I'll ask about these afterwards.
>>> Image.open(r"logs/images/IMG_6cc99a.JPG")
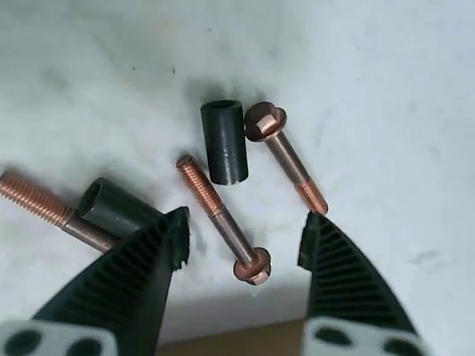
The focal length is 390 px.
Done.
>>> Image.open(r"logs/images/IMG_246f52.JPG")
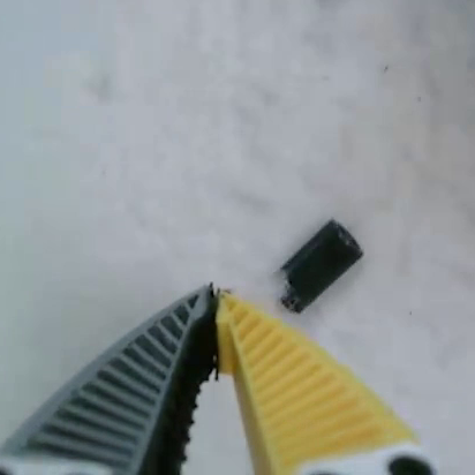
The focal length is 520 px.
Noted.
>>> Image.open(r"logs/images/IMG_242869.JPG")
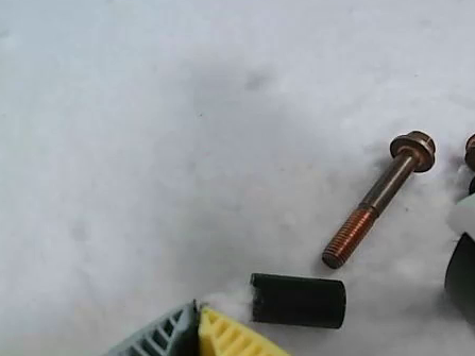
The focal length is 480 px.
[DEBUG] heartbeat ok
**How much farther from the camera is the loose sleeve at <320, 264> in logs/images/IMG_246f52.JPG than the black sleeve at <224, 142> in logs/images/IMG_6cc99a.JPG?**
1.2 inches

